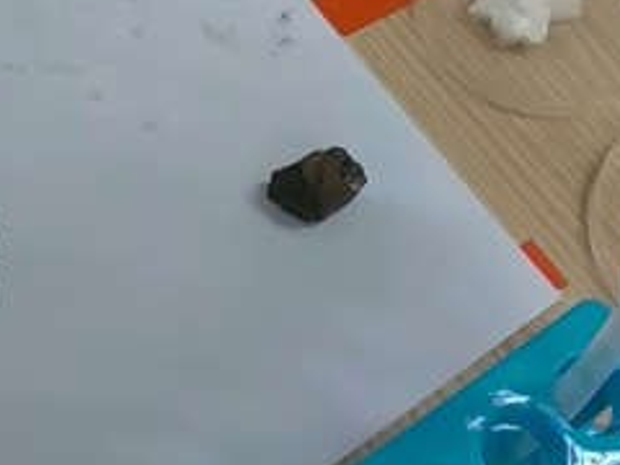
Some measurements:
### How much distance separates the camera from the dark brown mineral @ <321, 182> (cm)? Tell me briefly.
The estimated depth of the dark brown mineral @ <321, 182> from the camera is 30.3 centimeters.

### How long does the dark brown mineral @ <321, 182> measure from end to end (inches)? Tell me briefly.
Along its longest axis, the dark brown mineral @ <321, 182> measures 1.1 inches.

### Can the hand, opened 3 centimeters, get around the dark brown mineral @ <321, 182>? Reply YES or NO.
YES

